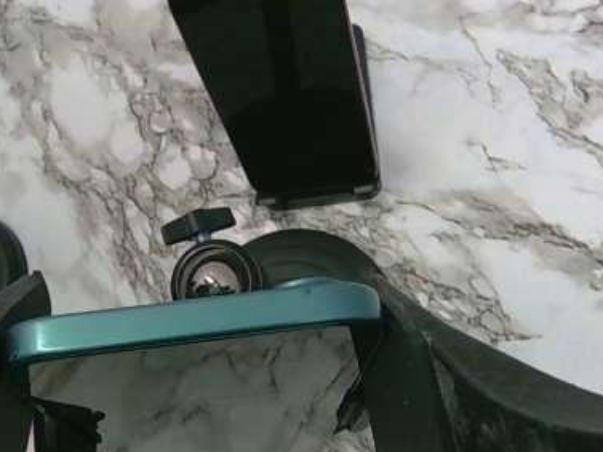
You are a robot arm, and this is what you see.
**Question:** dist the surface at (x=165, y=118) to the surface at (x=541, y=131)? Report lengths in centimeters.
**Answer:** The distance is about 23.0cm.

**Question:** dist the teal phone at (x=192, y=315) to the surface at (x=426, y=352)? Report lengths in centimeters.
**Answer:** The distance is about 3.8cm.

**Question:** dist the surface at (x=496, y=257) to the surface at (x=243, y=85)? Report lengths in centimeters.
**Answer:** The distance is about 16.2cm.

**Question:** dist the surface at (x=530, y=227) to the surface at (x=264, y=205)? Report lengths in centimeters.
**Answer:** The distance is about 14.7cm.

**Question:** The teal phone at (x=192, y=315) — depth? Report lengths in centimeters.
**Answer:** It's about 10.6cm away.

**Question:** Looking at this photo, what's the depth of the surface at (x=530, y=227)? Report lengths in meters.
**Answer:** Depth: 0.346m.

